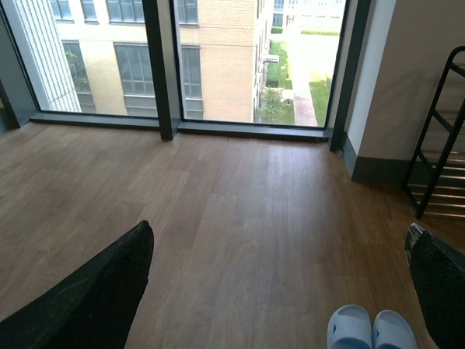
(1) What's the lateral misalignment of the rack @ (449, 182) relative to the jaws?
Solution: 2.2in right
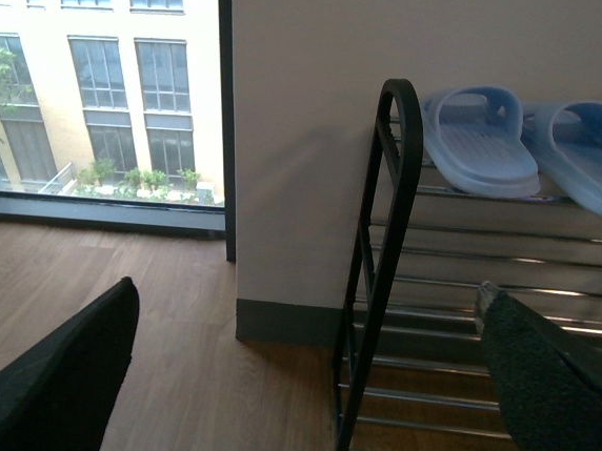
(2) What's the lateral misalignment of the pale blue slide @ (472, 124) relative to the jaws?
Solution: 8.4in right
